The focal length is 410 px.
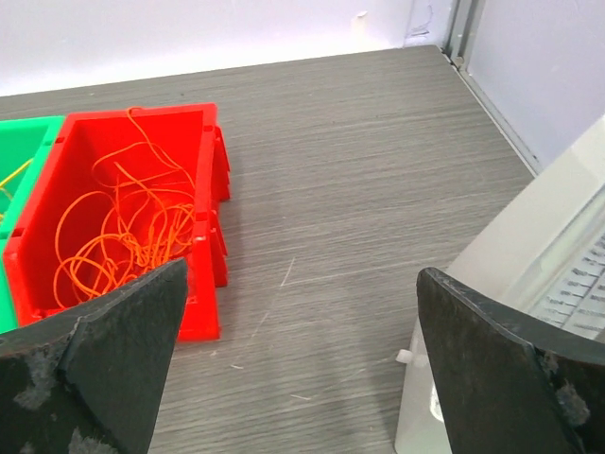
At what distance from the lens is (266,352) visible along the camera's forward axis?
278mm

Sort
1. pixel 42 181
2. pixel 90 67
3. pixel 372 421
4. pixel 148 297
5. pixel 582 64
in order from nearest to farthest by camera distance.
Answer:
1. pixel 148 297
2. pixel 372 421
3. pixel 42 181
4. pixel 582 64
5. pixel 90 67

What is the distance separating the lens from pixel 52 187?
282mm

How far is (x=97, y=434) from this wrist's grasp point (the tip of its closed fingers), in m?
0.080

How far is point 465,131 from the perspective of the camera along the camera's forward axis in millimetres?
416

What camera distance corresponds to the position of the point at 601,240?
11.4 cm

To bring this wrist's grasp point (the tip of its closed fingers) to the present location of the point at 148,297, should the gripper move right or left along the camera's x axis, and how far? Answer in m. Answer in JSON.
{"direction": "left", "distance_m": 0.043}

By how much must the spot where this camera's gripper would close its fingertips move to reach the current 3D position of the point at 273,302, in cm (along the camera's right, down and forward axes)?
(-2.0, 3.8, 15.3)

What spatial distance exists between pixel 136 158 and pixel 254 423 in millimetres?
237

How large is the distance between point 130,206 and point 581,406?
0.362 meters

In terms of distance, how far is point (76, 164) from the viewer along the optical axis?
319 mm

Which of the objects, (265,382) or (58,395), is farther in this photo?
(265,382)

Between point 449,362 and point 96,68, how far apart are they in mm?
553

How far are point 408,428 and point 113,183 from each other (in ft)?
1.012

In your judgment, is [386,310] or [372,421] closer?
[372,421]

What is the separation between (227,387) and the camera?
0.869 ft

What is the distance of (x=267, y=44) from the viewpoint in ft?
1.723

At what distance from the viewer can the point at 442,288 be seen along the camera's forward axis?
0.396ft

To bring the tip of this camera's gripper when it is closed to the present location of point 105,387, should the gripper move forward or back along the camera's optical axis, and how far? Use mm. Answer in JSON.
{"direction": "back", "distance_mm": 57}

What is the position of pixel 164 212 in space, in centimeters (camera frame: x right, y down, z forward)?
(-11.8, -1.3, 35.1)

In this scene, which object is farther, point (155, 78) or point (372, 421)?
point (155, 78)

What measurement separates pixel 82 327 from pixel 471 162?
37.5 centimetres

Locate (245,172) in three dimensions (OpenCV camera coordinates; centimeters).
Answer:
(-5.5, -5.2, 39.2)

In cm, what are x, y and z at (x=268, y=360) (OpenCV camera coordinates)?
(-2.3, 9.0, 27.5)

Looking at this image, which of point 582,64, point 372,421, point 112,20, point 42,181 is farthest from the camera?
point 112,20

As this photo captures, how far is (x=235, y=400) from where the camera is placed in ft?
0.849

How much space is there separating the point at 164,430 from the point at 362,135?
31.3cm
